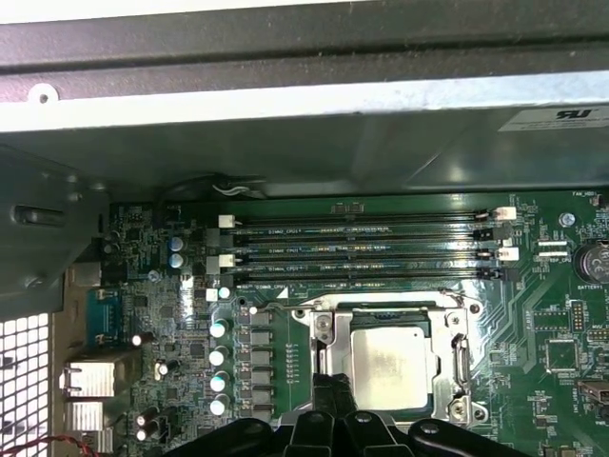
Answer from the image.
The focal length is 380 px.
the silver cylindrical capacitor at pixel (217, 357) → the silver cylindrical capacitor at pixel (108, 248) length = 0.086 meters.
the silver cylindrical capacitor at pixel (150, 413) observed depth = 0.202 meters.
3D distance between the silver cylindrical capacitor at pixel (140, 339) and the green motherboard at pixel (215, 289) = 0.047 meters.
